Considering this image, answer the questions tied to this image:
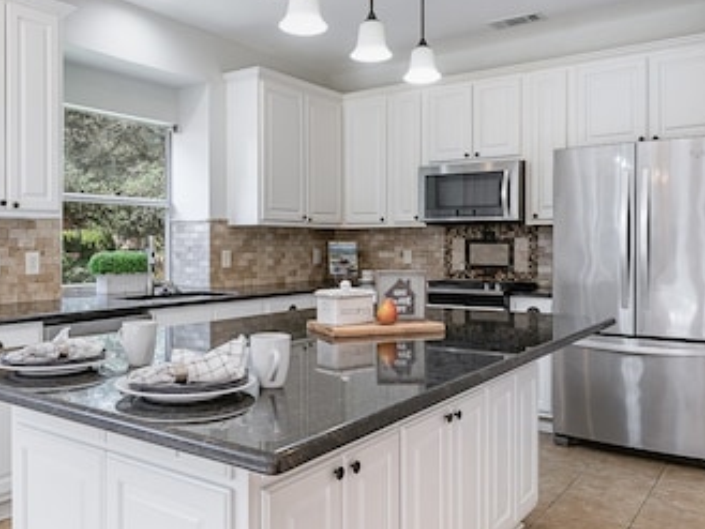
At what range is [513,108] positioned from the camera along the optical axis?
4.67 metres

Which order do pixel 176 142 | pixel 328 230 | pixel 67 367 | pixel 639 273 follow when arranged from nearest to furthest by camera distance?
pixel 67 367 < pixel 639 273 < pixel 176 142 < pixel 328 230

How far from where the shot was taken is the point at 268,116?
4745 millimetres

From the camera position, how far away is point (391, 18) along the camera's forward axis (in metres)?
4.44

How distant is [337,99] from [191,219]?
1608 millimetres

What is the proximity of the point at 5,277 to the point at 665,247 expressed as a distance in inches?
141

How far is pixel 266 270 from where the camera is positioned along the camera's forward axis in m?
5.20

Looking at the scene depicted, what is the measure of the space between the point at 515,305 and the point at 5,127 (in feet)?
10.4

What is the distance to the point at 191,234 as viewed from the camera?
15.6ft

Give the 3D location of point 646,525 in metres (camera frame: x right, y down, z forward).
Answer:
(1.27, 1.13, 2.99)

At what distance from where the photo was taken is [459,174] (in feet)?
15.7

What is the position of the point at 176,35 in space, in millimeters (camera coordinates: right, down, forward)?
(-1199, -1559, 4408)

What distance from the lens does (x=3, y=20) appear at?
3.08m

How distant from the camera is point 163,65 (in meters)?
4.31

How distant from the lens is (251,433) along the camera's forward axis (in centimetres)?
115

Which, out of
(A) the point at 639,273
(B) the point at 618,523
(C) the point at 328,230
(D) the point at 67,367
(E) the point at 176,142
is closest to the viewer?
(D) the point at 67,367

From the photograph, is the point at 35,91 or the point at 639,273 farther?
the point at 639,273

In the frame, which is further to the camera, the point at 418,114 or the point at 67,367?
the point at 418,114

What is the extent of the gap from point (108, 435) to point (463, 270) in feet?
12.9

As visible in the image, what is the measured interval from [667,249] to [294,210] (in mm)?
2520

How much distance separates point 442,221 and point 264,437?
3.90m

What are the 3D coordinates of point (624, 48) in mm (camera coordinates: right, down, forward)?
(1674, -1343, 4208)

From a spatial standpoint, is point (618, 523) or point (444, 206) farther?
point (444, 206)
